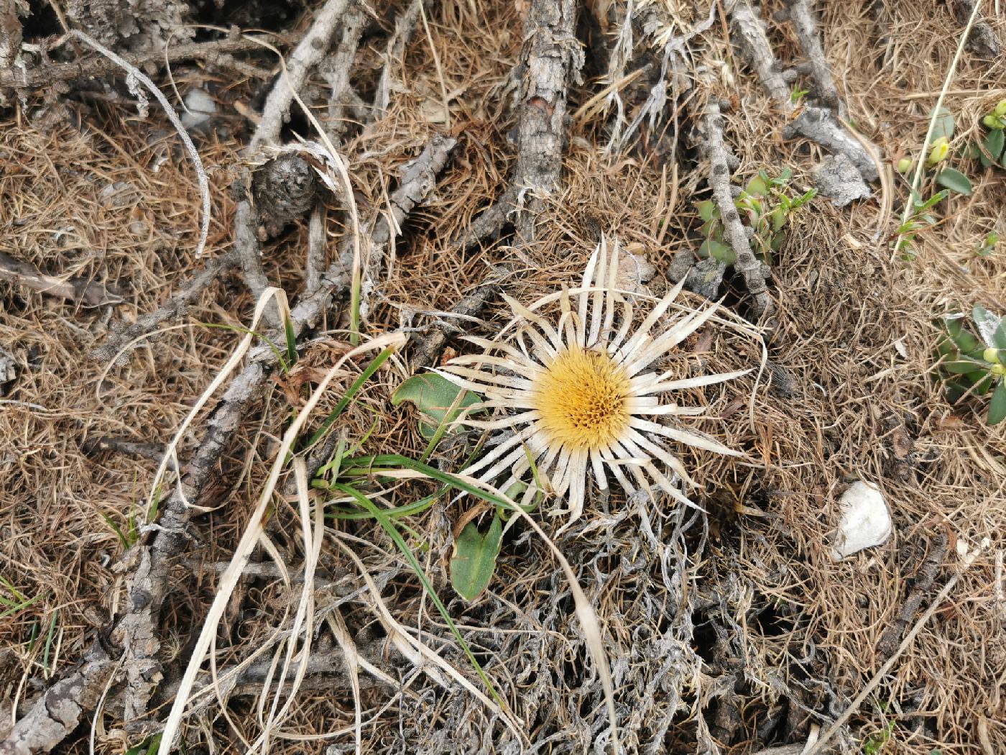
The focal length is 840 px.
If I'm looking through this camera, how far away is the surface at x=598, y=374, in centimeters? 25 centimeters
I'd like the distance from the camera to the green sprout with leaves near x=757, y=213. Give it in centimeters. 26 centimeters
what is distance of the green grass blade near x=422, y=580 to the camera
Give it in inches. 9 inches
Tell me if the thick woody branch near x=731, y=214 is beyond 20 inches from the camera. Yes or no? No
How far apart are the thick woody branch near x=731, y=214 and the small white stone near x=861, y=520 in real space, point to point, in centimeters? 10 centimeters
